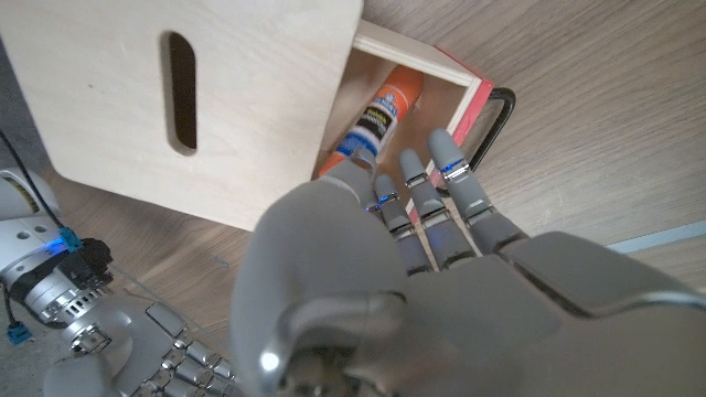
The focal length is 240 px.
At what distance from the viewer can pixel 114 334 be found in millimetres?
271

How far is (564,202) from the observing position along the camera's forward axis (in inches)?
10.21

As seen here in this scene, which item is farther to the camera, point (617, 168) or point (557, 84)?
point (617, 168)

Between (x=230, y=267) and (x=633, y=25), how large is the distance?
54.3 centimetres

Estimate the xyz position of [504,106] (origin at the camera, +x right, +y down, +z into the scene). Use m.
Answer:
(0.133, -0.085, 0.216)

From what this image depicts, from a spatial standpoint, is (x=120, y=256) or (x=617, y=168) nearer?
(x=617, y=168)

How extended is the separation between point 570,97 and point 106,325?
0.501 meters

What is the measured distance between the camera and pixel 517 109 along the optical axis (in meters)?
0.220

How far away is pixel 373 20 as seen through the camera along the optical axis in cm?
20.3

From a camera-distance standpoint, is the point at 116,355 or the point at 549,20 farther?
the point at 116,355

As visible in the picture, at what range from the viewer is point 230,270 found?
1.448 ft

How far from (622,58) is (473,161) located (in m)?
0.121

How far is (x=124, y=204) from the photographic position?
0.397m

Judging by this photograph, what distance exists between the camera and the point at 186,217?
38.6cm

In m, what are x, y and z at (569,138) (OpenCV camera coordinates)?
(0.199, -0.061, 0.226)

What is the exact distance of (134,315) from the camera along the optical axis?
0.953ft

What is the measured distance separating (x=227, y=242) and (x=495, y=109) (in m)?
0.401
